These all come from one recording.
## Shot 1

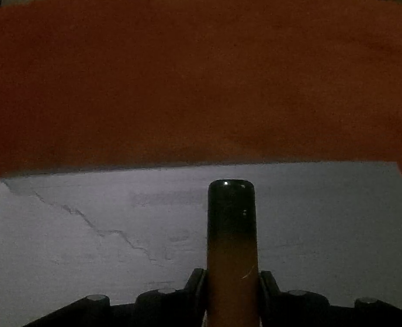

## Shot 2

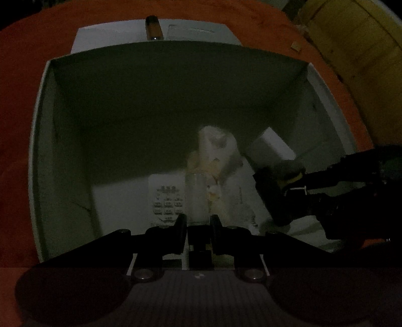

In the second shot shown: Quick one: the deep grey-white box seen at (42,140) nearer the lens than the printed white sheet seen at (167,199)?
yes
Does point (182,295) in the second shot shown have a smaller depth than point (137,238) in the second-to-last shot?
yes
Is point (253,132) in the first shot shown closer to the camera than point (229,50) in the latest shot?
no
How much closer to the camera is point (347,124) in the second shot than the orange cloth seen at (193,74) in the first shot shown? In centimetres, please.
16.4cm
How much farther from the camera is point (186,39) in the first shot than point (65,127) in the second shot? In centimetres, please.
24.7cm
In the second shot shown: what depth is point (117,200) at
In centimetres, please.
about 21.1cm
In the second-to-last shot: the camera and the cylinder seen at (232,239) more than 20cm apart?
no
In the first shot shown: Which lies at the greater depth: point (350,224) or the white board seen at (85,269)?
point (350,224)
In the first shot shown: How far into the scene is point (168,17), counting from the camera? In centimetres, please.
about 43.3cm
